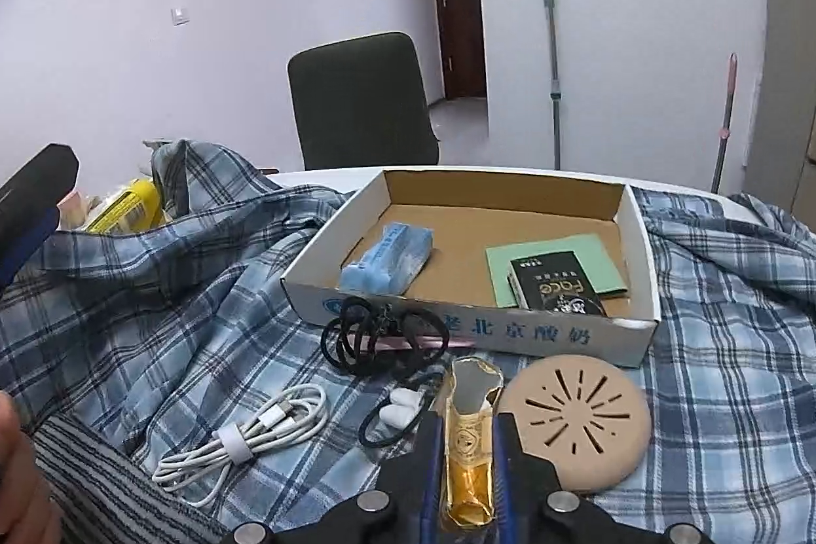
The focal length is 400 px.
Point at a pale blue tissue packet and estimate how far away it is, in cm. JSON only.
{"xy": [387, 260], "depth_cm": 28.1}
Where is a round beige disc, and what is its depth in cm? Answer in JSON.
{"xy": [580, 431], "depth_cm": 18.9}
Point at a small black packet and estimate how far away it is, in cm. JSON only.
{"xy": [554, 290], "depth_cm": 25.1}
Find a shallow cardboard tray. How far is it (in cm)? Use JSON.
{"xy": [479, 329], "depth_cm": 23.8}
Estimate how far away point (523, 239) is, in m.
0.339
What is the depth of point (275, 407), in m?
0.216
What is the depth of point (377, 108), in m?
0.977
